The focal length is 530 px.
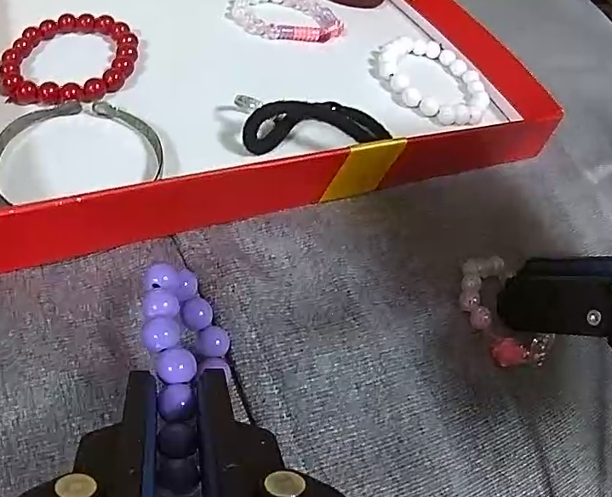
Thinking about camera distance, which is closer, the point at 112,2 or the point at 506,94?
the point at 112,2

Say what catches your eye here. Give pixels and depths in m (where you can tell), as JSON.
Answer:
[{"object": "red tray", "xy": [168, 216], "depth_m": 0.157}, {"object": "black hair tie", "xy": [302, 110]}, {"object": "purple bead bracelet", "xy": [180, 318]}, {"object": "white bead bracelet", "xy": [433, 81]}, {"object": "red bead bracelet", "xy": [71, 58]}, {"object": "silver bangle", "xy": [76, 152]}]

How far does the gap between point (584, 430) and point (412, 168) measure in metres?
0.122

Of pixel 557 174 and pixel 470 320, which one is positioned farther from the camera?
pixel 557 174

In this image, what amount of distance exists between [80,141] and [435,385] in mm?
151

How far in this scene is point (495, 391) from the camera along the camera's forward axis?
167 mm

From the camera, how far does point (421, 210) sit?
0.674 feet

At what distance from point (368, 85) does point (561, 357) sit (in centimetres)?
14.8

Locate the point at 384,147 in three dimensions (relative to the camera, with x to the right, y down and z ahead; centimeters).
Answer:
(2.8, -3.5, 17.9)

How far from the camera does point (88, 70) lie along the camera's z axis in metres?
0.200

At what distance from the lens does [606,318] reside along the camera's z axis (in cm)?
14.9

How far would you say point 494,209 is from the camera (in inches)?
8.68

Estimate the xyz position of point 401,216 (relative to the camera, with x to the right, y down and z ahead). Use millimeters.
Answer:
(37, -12, 200)

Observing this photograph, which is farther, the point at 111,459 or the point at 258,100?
the point at 258,100

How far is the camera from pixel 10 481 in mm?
106

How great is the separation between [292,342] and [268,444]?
0.064 m

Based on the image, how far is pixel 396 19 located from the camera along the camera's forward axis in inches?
11.76

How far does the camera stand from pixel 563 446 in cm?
16.3
